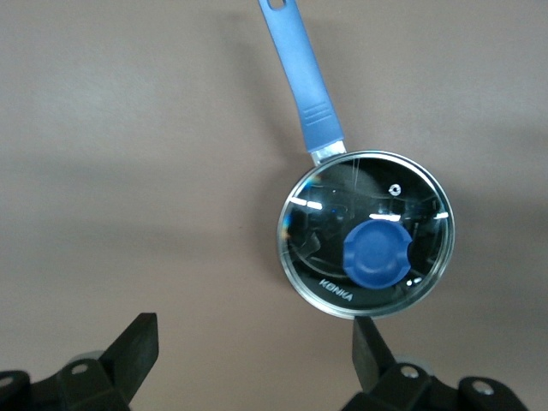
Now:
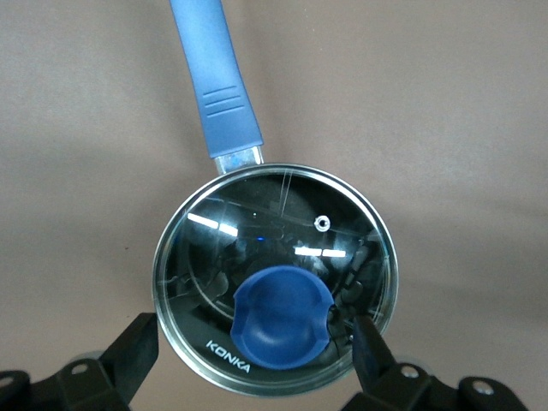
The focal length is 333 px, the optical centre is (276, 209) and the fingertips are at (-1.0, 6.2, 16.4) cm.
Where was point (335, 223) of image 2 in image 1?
[403, 189]
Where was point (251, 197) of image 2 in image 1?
[330, 178]
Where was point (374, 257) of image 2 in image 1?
[434, 213]
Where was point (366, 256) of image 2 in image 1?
[428, 212]
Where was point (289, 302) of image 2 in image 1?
[381, 243]
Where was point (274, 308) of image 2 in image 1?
[370, 248]
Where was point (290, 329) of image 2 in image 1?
[383, 261]
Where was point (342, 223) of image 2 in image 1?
[408, 188]
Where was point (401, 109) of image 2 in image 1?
[442, 95]
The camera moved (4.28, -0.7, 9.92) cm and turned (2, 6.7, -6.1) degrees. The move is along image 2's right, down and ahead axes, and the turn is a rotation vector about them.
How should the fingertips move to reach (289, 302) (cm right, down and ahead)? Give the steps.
Same point in image 1: (381, 243)
Lens distortion: small
Without the rotation = (381, 243) rotated by (-2, -6.7, 6.1) degrees = (335, 262)
Parallax in x = 335 - 289 = 46 px
Pixels from centre = 335 - 276 = 59 px
Depth = (focal length * move right - pixels from centre * move ahead) / parallax = (333 * 4.28 - 59 * 9.92) / 46 = (1425.24 - 585.28) / 46 = 839.96 / 46 = 18.3 cm
Right of the camera = (x - centre x) * depth / focal length = (289 - 276) * 18.3 / 333 = 0.7 cm
Down from the camera = (y - centre y) * depth / focal length = (302 - 209) * 18.3 / 333 = 5.1 cm
From the fingertips = (right, down, depth) - fingertips = (0.7, 5.1, 18.3) - (-1.0, 6.2, 16.4) = (1.7, -1.1, 1.9) cm
Between the fingers? no
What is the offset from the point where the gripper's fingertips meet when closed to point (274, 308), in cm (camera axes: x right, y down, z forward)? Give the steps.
Same point in image 1: (370, 248)
Lens distortion: small
Without the rotation = (370, 248) rotated by (-2, -6.7, 6.1) degrees = (324, 266)
Parallax in x = 324 - 274 = 50 px
Pixels from centre = 324 - 276 = 48 px
Depth = (focal length * move right - pixels from centre * move ahead) / parallax = (333 * 4.28 - 48 * 9.92) / 50 = (1425.24 - 476.16) / 50 = 949.08 / 50 = 19.0 cm
Right of the camera = (x - centre x) * depth / focal length = (274 - 276) * 19.0 / 333 = -0.1 cm
Down from the camera = (y - centre y) * depth / focal length = (308 - 209) * 19.0 / 333 = 5.6 cm
From the fingertips = (right, down, depth) - fingertips = (-0.1, 5.6, 19.0) - (-1.0, 6.2, 16.4) = (0.9, -0.6, 2.6) cm
Between the fingers? no
